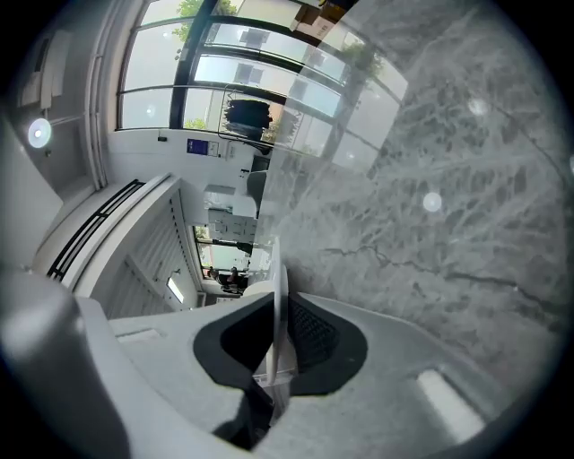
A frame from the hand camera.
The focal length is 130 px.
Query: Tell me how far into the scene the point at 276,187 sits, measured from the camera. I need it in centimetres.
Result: 27.3
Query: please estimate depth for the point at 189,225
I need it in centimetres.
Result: 340.7
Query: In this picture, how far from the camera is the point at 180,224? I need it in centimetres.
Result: 326.5
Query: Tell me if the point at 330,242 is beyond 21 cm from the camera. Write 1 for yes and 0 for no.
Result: 0
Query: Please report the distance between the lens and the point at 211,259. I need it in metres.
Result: 4.607
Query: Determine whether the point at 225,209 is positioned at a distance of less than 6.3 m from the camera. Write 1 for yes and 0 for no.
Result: 1
